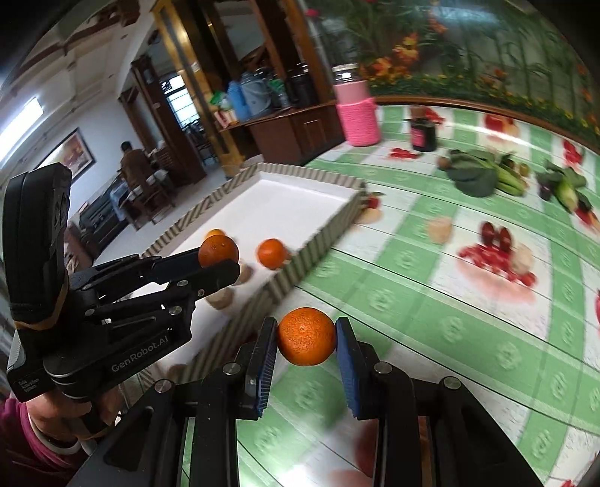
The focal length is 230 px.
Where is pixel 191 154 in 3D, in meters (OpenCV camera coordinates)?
(-1.767, -1.799, 3.079)

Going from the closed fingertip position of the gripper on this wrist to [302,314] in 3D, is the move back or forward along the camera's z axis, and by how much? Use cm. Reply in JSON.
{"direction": "back", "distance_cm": 1.8}

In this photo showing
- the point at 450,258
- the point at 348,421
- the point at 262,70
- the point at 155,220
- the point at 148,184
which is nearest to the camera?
the point at 348,421

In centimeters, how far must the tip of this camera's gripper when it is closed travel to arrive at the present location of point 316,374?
5.7

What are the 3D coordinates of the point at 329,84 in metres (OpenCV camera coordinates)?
(0.165, -1.112, 1.083)

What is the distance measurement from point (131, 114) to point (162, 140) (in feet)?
3.718

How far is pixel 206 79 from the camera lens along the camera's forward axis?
4.440 feet

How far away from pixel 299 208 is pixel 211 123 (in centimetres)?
210.3

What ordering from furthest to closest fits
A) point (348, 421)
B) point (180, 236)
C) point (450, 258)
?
point (180, 236), point (450, 258), point (348, 421)

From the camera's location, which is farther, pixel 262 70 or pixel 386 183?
pixel 262 70

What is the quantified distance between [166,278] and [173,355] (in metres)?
0.106

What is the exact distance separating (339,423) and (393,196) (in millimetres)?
271

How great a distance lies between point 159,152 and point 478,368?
4330 mm

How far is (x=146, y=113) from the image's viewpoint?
2.868m

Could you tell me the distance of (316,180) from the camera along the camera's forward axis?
0.316 m

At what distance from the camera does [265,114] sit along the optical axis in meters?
1.323

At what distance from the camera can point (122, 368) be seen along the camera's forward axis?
2.75 inches

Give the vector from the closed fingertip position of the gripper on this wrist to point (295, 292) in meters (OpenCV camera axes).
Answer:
(-0.007, -0.012, 0.095)

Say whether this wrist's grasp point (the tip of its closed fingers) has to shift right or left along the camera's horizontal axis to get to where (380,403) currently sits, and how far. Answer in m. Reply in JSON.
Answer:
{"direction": "right", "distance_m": 0.025}

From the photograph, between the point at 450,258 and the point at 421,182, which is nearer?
the point at 450,258

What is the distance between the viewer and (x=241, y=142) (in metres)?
1.842

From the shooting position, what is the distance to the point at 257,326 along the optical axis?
206mm

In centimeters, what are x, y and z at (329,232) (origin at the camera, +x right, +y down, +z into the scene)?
(2.8, -3.5, 23.5)

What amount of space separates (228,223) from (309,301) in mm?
198

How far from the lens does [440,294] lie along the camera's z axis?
174mm

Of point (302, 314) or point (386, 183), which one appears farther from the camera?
point (386, 183)

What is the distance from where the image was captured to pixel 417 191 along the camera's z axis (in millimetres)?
279
